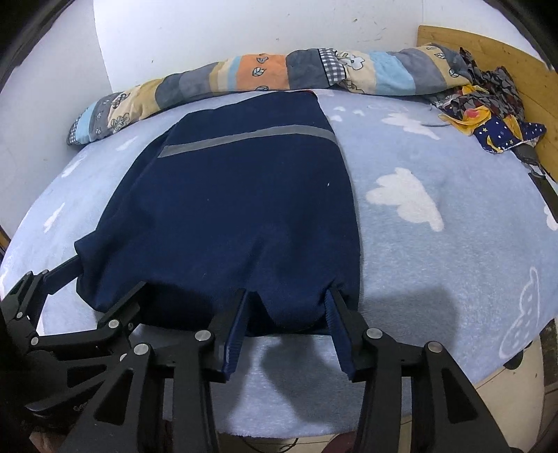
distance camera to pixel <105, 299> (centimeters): 11.8
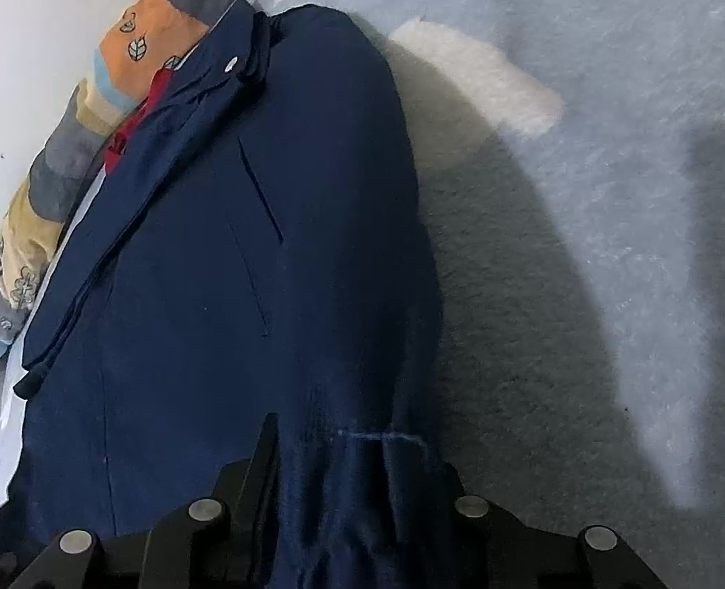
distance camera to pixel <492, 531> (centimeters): 7.1
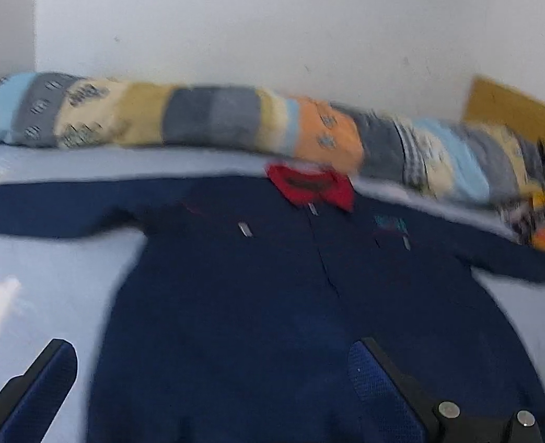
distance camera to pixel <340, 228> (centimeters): 49.7
